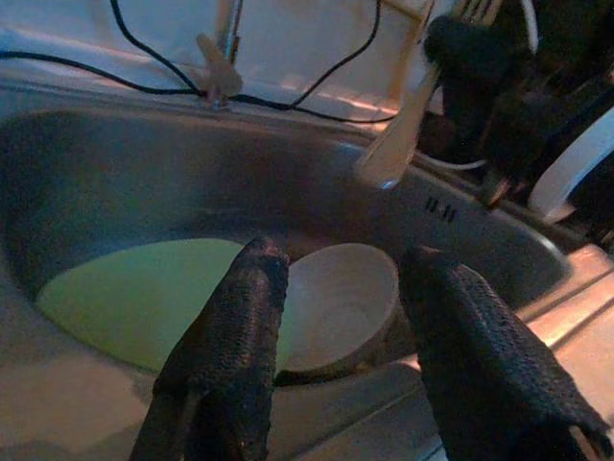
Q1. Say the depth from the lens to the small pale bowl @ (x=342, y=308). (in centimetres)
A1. 42.1

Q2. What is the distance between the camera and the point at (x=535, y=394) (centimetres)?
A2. 5.6

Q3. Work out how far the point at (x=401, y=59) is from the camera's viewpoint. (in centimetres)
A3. 69.8

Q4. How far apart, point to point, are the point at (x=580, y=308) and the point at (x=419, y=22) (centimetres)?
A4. 55.0

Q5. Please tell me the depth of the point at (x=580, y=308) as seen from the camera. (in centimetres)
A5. 27.8

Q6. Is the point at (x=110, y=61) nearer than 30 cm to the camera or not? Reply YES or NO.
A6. NO

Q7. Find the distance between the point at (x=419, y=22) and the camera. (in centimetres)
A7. 64.7

